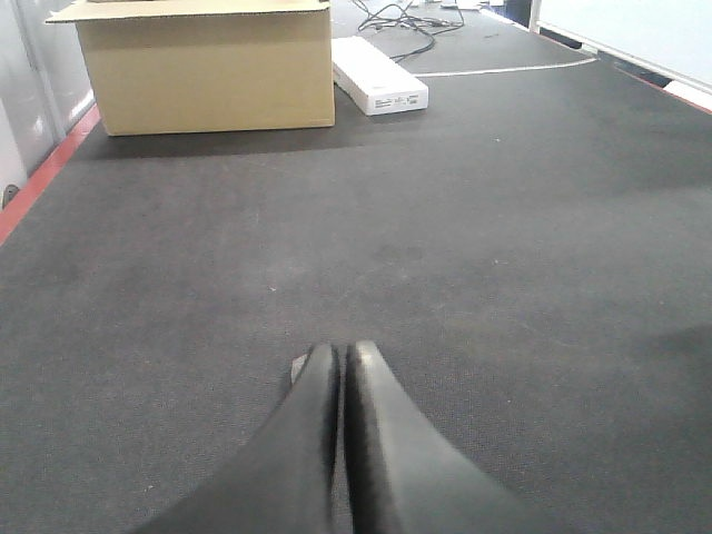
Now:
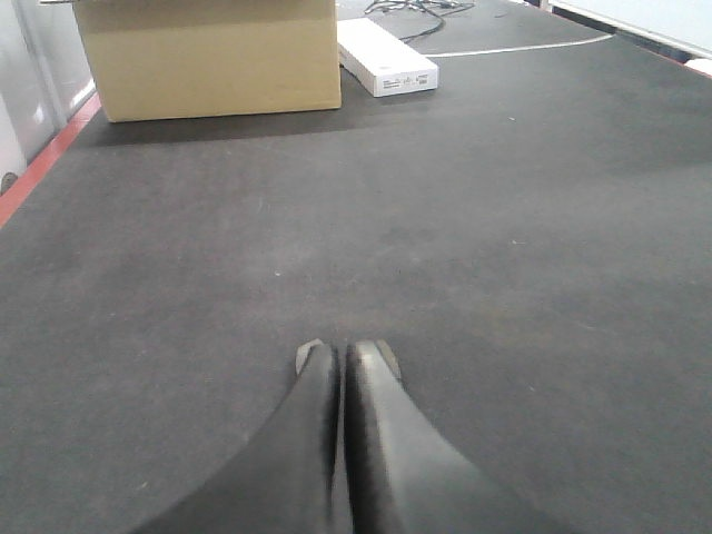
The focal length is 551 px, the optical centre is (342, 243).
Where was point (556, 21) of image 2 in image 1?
[543, 43]
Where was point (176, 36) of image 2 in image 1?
[176, 54]
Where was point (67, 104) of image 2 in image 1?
[66, 116]
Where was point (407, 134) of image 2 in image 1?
[398, 153]
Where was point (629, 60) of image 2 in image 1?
[610, 84]
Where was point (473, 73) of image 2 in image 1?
[461, 94]
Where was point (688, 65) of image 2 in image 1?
[666, 89]
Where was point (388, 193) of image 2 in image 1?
[379, 211]
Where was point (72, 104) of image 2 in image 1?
[71, 116]
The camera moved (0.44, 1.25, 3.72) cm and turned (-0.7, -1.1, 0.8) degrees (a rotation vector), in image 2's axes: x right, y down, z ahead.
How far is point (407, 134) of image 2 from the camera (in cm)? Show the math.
Same point in image 1: (398, 153)
Lens distortion: small
With the camera's turn undone = (398, 153) rotated by (0.7, 1.1, -0.8) degrees = (408, 145)
Disparity in y = 145 - 134 = 11 px
Pixels from centre = 145 - 243 = -98 px
Depth = (focal length * move down - pixels from centre * move ahead) / disparity = (551 * 1.25 - (-98) * 3.72) / 11 = (688.75 - (-364.56)) / 11 = 1053.31 / 11 = 95.8 cm
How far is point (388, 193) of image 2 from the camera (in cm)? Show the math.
Same point in image 1: (379, 211)
Lens distortion: small
With the camera's turn undone = (379, 211) rotated by (0.7, 1.1, -0.8) degrees = (389, 204)
Disparity in y = 204 - 193 = 11 px
Pixels from centre = 204 - 243 = -39 px
Depth = (focal length * move down - pixels from centre * move ahead) / disparity = (551 * 1.25 - (-39) * 3.72) / 11 = (688.75 - (-145.08)) / 11 = 833.83 / 11 = 75.8 cm
